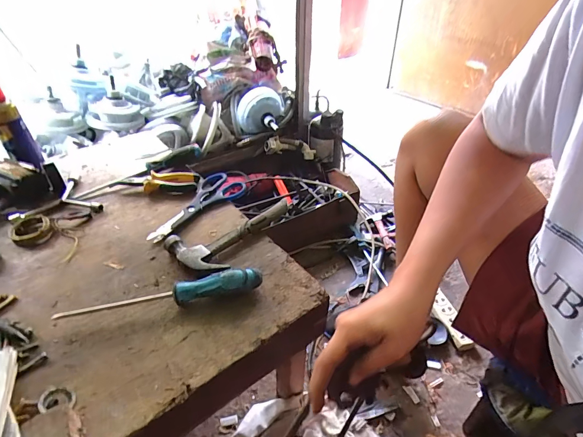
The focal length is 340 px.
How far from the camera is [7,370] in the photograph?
1.082 ft

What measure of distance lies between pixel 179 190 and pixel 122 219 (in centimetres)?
11.1

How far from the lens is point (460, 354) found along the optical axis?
0.733 meters

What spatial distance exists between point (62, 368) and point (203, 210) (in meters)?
0.296

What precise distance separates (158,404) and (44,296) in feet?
0.761

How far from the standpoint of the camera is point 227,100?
1.076 metres

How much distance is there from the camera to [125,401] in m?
0.345

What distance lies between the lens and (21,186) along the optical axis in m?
0.575

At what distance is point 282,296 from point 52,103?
2.755ft

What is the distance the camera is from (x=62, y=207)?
1.895 ft

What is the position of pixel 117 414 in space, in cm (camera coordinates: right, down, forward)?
(-17.1, 19.3, 33.6)

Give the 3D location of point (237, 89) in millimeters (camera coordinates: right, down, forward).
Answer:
(-167, -399, 1051)

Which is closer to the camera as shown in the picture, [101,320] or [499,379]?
[101,320]

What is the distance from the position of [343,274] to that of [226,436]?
0.454 m

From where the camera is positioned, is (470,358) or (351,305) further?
(351,305)

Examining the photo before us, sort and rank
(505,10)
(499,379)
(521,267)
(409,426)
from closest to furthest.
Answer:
(521,267) → (499,379) → (409,426) → (505,10)

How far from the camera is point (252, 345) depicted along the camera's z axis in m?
0.395

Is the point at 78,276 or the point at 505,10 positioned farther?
the point at 505,10

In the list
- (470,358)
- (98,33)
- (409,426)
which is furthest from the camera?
(98,33)

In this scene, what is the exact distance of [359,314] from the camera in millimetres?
334

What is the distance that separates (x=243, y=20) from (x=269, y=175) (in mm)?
521

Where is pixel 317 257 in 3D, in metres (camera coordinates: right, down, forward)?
(0.072, 0.107, 0.937)

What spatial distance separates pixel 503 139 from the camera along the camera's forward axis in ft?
1.133
